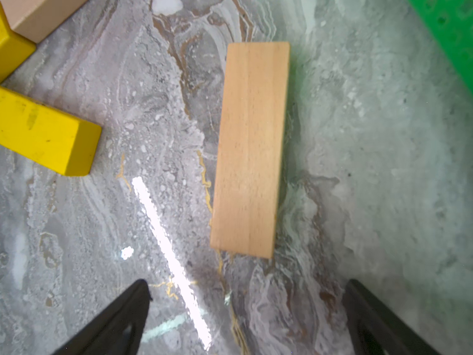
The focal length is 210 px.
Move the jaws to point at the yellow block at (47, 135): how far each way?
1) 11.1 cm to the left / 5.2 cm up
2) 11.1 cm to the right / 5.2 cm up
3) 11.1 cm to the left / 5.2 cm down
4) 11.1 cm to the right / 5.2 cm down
1
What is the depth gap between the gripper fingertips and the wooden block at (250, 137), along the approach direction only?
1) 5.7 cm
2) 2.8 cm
2
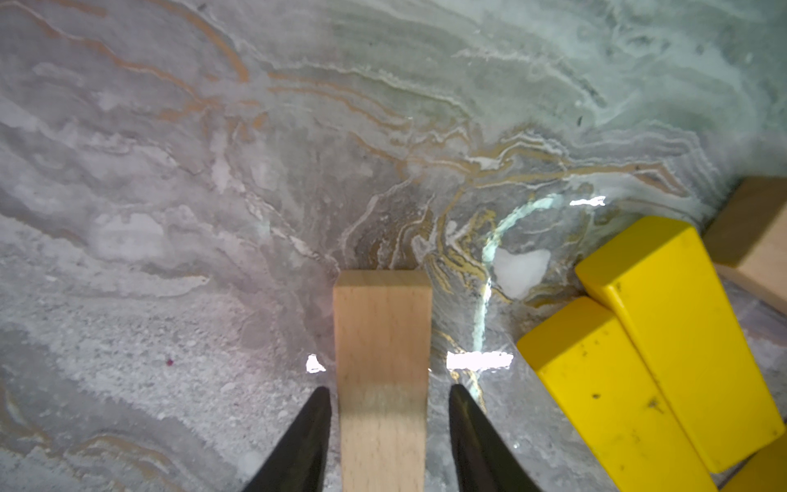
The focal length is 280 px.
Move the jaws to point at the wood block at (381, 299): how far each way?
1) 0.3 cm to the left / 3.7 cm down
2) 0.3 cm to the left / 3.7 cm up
2
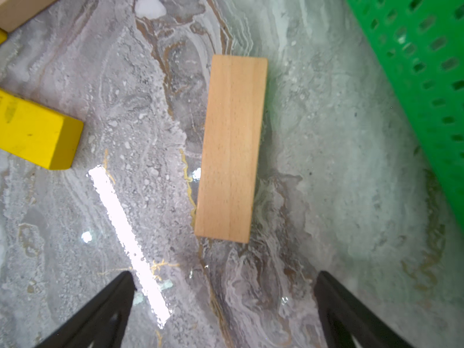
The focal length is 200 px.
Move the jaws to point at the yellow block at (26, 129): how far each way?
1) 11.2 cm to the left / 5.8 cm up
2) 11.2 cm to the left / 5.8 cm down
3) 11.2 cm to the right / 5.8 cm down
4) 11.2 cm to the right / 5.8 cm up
1
